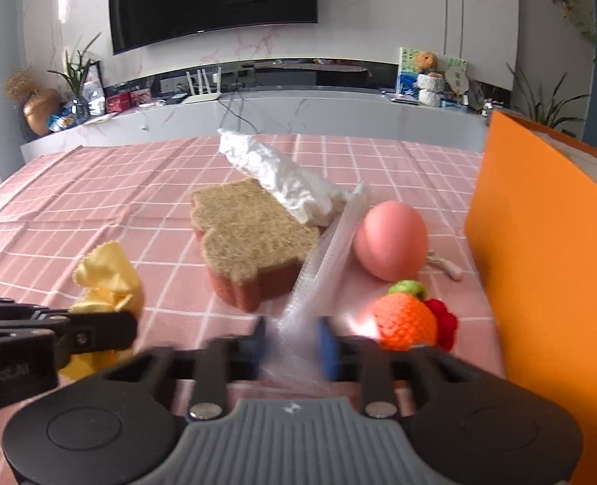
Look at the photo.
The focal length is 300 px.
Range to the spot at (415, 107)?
1.251 meters
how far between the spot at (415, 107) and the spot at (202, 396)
1.491 meters
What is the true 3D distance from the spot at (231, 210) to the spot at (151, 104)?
1.679 meters
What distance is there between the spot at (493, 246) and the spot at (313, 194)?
0.136 meters
